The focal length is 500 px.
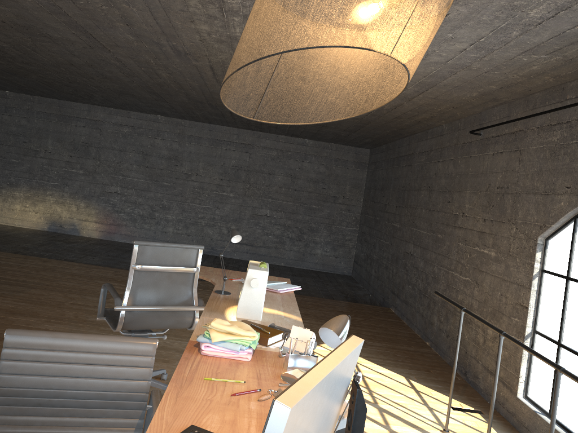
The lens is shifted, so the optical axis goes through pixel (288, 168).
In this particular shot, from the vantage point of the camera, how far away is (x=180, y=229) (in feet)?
32.6

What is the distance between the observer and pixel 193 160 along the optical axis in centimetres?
998

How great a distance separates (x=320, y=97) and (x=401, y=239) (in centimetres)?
611

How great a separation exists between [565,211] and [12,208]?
970cm

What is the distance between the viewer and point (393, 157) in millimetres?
8242

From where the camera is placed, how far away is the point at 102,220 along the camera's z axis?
32.3ft

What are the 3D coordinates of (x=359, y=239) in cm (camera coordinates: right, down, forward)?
(139, 141, 987)

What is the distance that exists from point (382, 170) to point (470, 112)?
378cm

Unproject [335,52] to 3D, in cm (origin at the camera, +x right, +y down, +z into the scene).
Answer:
(12, -29, 123)

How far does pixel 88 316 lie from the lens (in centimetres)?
463

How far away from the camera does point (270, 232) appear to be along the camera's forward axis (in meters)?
10.0

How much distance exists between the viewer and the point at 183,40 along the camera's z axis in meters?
4.07

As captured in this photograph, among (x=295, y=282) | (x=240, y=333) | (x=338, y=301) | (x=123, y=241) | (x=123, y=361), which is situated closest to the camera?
(x=123, y=361)

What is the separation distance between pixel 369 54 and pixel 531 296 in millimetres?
3149

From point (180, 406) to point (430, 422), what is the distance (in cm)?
255

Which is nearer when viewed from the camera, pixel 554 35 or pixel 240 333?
pixel 240 333

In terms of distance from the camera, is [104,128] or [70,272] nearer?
[70,272]

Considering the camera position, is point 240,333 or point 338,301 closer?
point 240,333

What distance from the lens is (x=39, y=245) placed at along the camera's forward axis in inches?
321

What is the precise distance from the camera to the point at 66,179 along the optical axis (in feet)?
32.3

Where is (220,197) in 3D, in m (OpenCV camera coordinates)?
(-1.36, 0.59, 9.99)

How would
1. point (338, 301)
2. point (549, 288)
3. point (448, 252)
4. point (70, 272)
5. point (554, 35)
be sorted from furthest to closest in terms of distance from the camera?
point (549, 288) > point (338, 301) > point (70, 272) > point (448, 252) > point (554, 35)

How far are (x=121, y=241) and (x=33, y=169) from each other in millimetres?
2229
